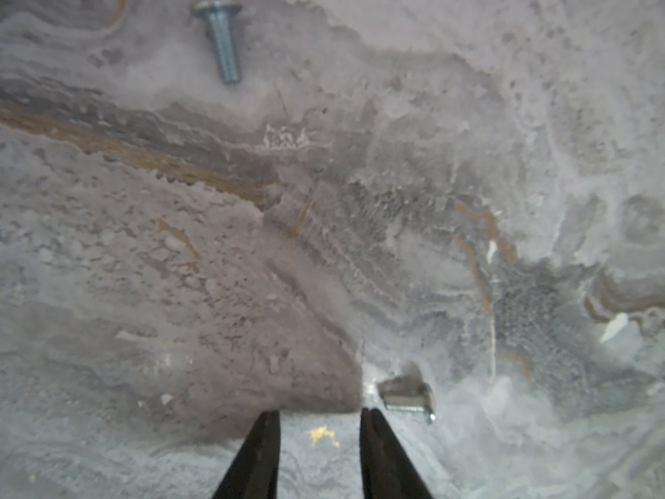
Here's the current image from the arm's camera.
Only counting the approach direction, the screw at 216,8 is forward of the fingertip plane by 2.1 centimeters.
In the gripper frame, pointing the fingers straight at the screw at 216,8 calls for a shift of 2.3 centimeters to the left and 10.4 centimeters up.
